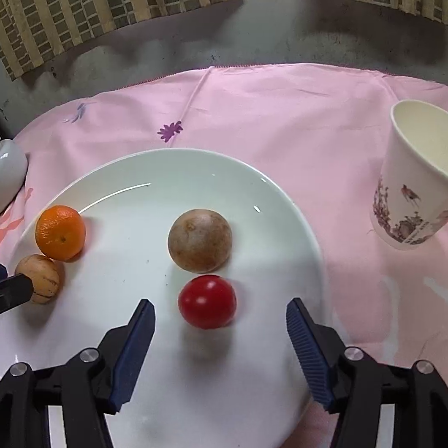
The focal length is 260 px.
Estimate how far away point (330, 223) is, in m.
0.175
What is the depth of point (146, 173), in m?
0.214
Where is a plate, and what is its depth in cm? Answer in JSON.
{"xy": [217, 399], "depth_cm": 12.6}
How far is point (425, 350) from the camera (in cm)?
11.1
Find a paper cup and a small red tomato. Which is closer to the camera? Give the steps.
Paper cup: pixel (419, 204), depth ≈ 11.2 cm
Small red tomato: pixel (207, 302), depth ≈ 13.5 cm
Depths: 11.2 < 13.5
Closer: paper cup
